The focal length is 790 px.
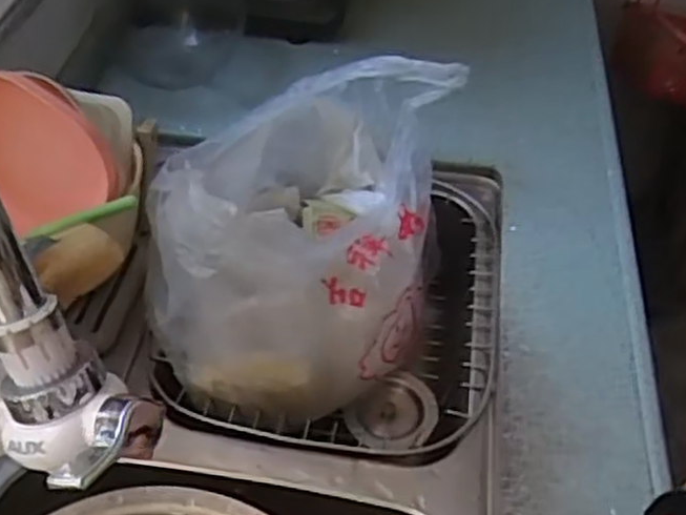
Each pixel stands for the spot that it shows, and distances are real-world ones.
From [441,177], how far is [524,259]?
14.4cm

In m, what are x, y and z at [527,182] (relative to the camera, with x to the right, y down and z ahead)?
(0.184, -0.075, 0.792)

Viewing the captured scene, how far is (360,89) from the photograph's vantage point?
732 millimetres

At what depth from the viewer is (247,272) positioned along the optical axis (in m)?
0.584

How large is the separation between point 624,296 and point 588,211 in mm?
101

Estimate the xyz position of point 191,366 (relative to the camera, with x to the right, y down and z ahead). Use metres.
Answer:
(-0.121, 0.086, 0.627)

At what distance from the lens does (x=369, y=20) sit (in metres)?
1.131

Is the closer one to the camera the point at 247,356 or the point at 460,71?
the point at 247,356

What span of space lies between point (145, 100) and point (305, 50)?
0.215 m

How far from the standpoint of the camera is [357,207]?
72.6 cm

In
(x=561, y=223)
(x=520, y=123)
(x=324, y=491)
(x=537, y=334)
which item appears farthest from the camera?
(x=520, y=123)

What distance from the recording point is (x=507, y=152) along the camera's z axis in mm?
814

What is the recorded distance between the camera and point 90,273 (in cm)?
51.1

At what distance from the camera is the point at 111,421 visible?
0.339m

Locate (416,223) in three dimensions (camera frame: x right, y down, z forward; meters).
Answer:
(0.064, -0.030, 0.689)

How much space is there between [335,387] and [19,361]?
377mm

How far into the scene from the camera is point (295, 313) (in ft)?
2.032

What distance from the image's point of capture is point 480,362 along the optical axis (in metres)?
0.676

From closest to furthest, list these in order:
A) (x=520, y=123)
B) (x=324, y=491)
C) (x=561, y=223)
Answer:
1. (x=324, y=491)
2. (x=561, y=223)
3. (x=520, y=123)

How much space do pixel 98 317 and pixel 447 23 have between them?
2.775 ft

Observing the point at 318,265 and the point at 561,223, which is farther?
the point at 561,223

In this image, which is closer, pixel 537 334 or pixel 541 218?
pixel 537 334

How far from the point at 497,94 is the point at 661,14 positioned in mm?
770
